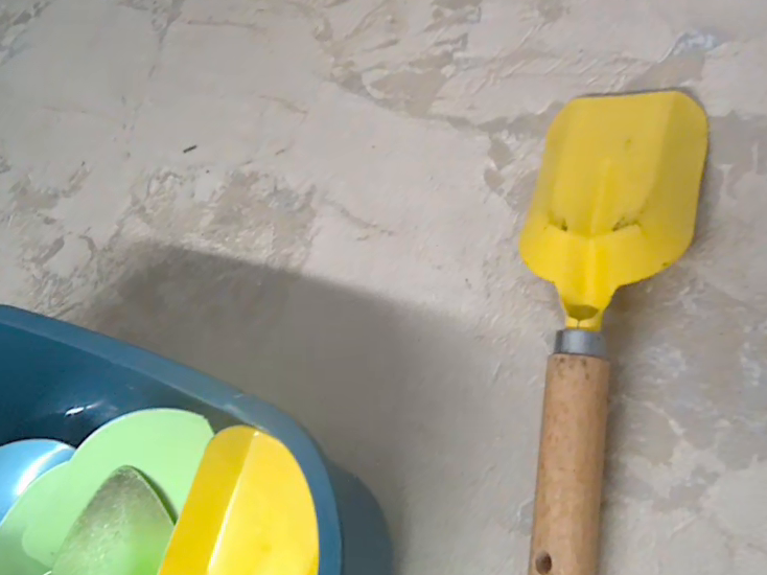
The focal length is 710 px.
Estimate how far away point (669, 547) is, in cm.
23.6
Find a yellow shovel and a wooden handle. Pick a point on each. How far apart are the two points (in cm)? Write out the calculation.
Yellow shovel: at (611, 216), depth ≈ 25.4 cm
Wooden handle: at (577, 373), depth ≈ 23.7 cm
Difference across the image ≈ 5.3 cm
Depth difference = 25.4 − 23.7 = 1.7 cm
Distance = √(difference across the image² + depth difference²) = √(5.3² + 1.7²) = 5.6 cm
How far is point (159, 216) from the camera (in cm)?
39.6
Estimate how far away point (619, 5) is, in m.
0.318
